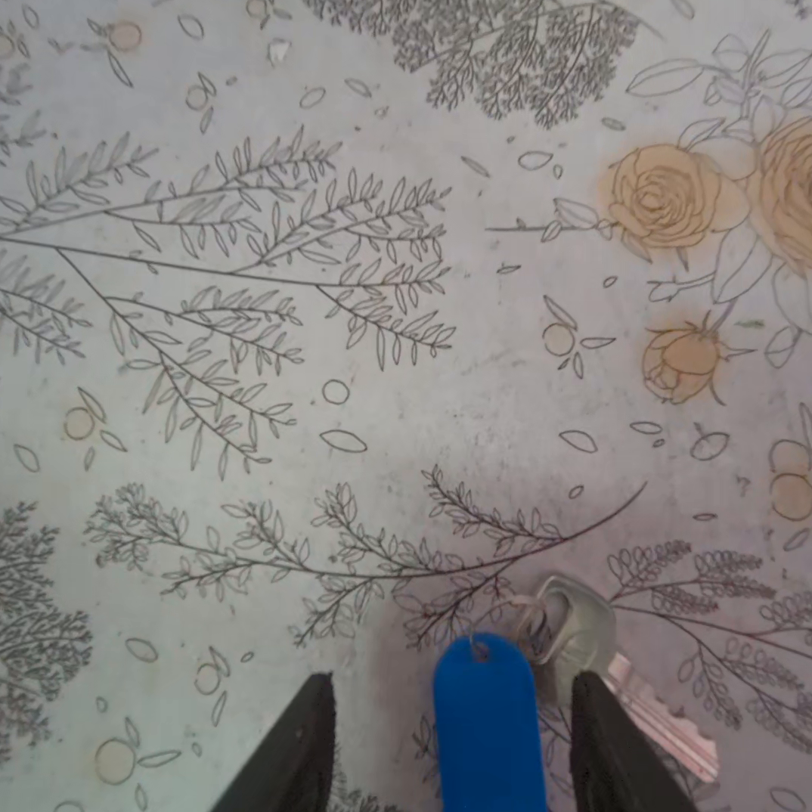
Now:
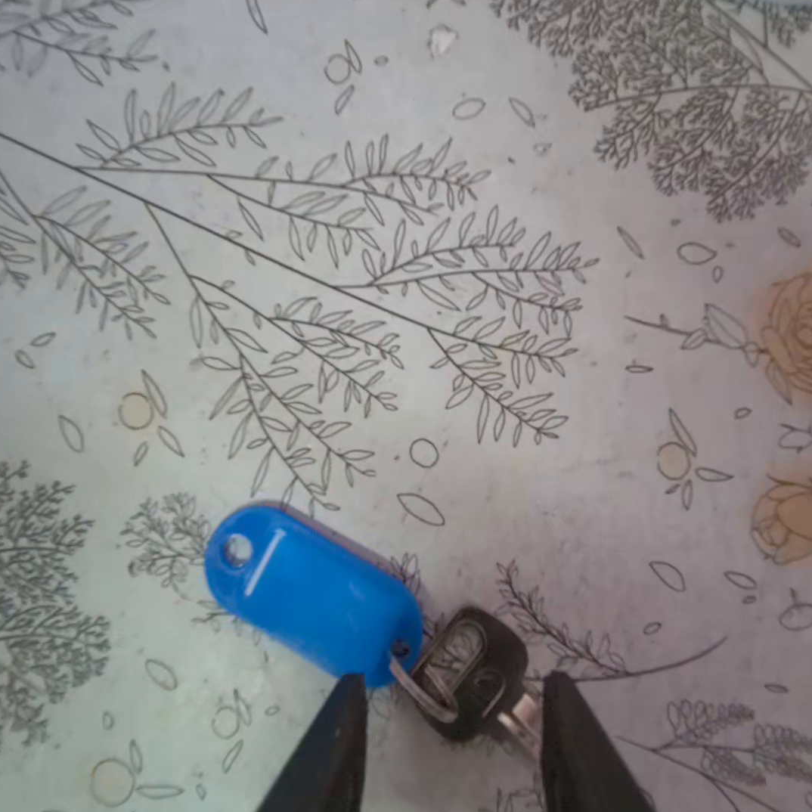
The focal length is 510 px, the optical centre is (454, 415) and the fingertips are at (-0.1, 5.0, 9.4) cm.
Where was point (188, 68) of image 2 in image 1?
[73, 132]
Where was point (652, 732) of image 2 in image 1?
[600, 588]
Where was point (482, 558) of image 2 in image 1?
[407, 470]
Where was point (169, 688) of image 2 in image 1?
[151, 660]
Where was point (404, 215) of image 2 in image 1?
[277, 198]
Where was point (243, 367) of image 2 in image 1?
[164, 361]
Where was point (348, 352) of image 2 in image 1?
[251, 324]
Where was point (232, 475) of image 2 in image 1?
[171, 455]
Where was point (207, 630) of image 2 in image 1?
[175, 599]
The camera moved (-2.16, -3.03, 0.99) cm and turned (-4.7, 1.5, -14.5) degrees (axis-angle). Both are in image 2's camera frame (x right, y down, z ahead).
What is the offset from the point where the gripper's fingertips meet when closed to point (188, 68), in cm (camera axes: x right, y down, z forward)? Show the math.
Same point in image 1: (73, 132)
Lens distortion: small
Without the rotation = (73, 132) rotated by (4.7, -1.5, 14.5) degrees = (124, -29)
Shift in y = -29 - 68 = -97 px
Pixels from centre = -29 - 415 = -444 px
Depth = (focal length * move down - pixels from centre * move ahead) / shift = (510 * (-3.03) - (-444) * 0.99) / (-97) = (-1545.3 - (-439.56)) / (-97) = -1105.74 / (-97) = 11.4 cm
Right of the camera ~ -6.0 cm
Down from the camera ~ -7.3 cm
Offset = (right, down, depth) - fingertips = (-6.0, -7.3, 11.4) - (-0.1, 5.0, 9.4) = (-5.9, -12.3, 2.0) cm
Between the fingers? no
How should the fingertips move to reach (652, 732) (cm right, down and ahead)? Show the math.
Same point in image 1: (600, 588)
Lens distortion: small
Without the rotation = (600, 588) rotated by (4.7, -1.5, 14.5) degrees = (541, 570)
Shift in y = 570 - 732 = -162 px
Pixels from centre = 570 - 415 = 155 px
Depth = (focal length * move down - pixels from centre * move ahead) / shift = (510 * (-3.03) - 155 * 0.99) / (-162) = (-1545.3 - 153.45) / (-162) = -1698.75 / (-162) = 10.5 cm
Right of the camera ~ 4.1 cm
Down from the camera ~ 6.1 cm
Offset = (right, down, depth) - fingertips = (4.1, 6.1, 10.5) - (-0.1, 5.0, 9.4) = (4.2, 1.1, 1.1) cm
Between the fingers? maybe
